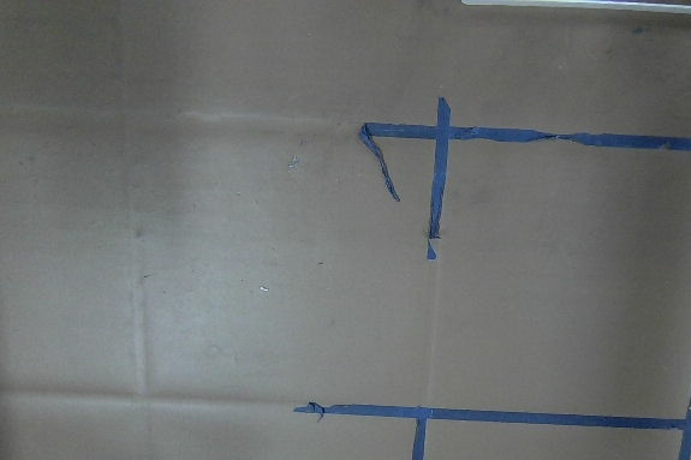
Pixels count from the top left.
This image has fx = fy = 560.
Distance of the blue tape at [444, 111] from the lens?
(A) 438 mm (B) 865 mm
A

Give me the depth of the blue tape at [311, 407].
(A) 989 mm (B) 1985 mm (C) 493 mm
C

